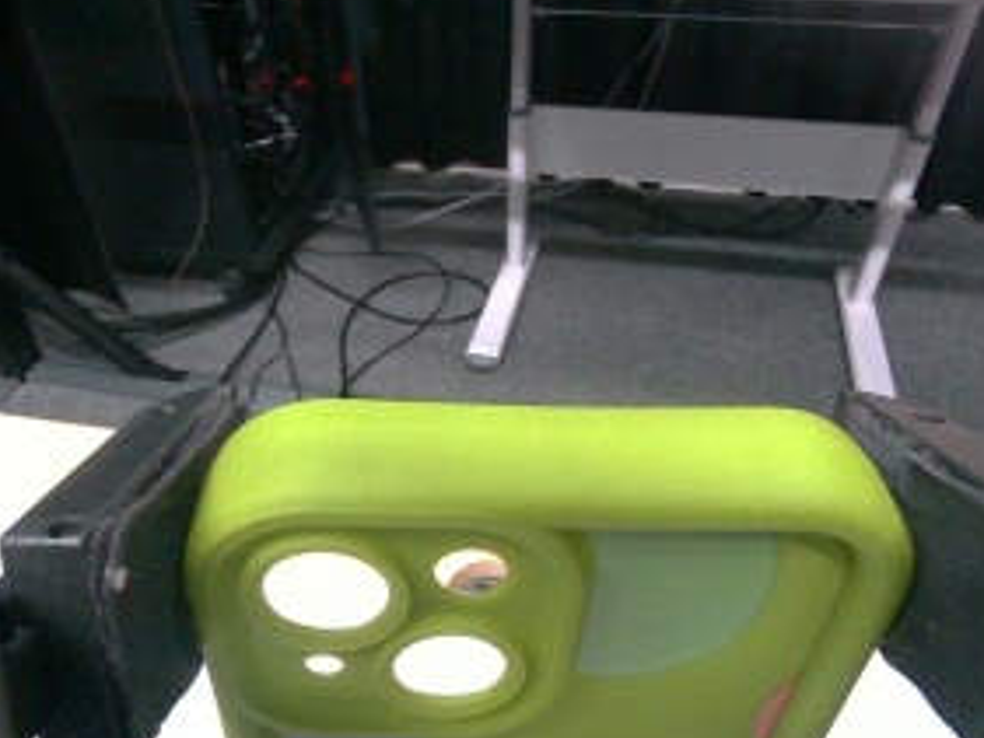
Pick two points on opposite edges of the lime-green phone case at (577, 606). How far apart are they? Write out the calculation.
True size ~ 7.2 cm
Edges: (194, 606), (894, 606)
Size in the image = 894 - 194 = 700 px
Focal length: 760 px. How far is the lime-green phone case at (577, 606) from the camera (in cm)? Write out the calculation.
Distance from the camera = focal length * true size / size in the image = 760 * 7.2 / 700 = 7.8 cm
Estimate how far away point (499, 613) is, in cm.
7.9
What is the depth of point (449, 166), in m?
2.24
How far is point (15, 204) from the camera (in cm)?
139.7
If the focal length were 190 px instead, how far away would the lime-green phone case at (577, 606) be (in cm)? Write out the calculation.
Distance from the camera = focal length * true size / size in the image = 190 * 7.2 / 700 = 2.0 cm
